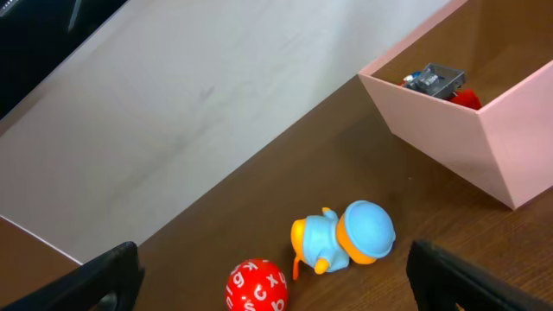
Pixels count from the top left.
- What's the sideways correction so the jaws line up with the blue-orange duck toy at (331, 238) (m)? Round it.
= right 0.05
- Need the left-right offset of the red ball at (256, 293) wrt the fingertips. Give it in m. Round it.
= left 0.02
- Distance the end effector must still advance to draw even with the blue-orange duck toy at (331, 238) (m)? Round it.
= 0.14
- Give the depth of the red ball at (256, 293) relative to the camera. Give it in m. Round it.
= 0.26
- In camera terms, does the TCP go up or down to point at the red ball at (256, 293)?
= down
